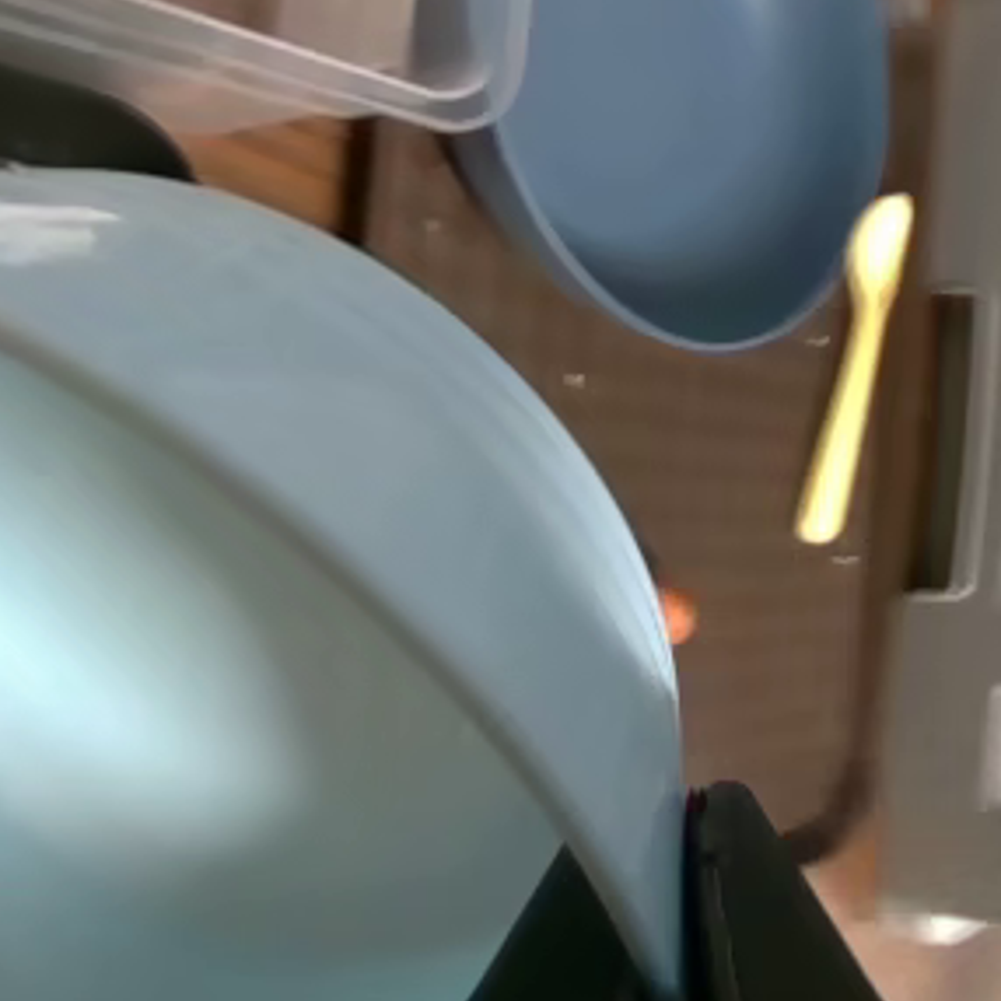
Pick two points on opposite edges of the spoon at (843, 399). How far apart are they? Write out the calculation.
Real size ≈ 15.9 cm
Opposite edges: (812, 540), (888, 198)
Size in the image = √((888 − 812)² + (540 − 198)²) = 350 px
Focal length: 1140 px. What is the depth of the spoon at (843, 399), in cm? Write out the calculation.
Distance from the camera = focal length × real size / size in the image = 1140 × 15.9 / 350 = 51.8 cm
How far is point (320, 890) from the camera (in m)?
0.136
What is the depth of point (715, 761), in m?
0.456
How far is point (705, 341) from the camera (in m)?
0.369
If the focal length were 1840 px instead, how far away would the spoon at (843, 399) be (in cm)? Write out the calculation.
Distance from the camera = focal length × real size / size in the image = 1840 × 15.9 / 350 = 83.6 cm
